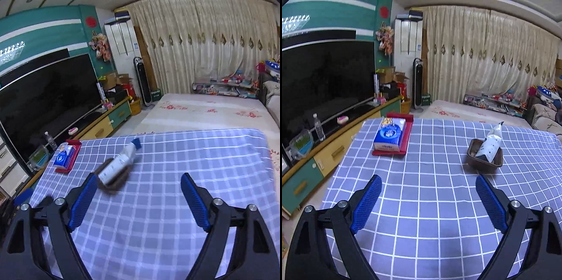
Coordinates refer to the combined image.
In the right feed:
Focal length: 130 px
How big is the depth gap between pixel <514, 74> and the red tray seen at <407, 138>, in mm?
Answer:
1645 mm
How big is the depth gap between pixel <445, 70> and the small brown basket seen at <473, 151>, in mm?
Answer:
2165 mm
How big is the depth gap between pixel <452, 154> and pixel <456, 240>, in mm?
Answer:
138 mm
How big is the depth gap between pixel <356, 43> and pixel <387, 162>, in mm?
Answer:
879 mm
Depth estimate for pixel <516, 160>, please. I need it in mm.
Answer:
238 mm
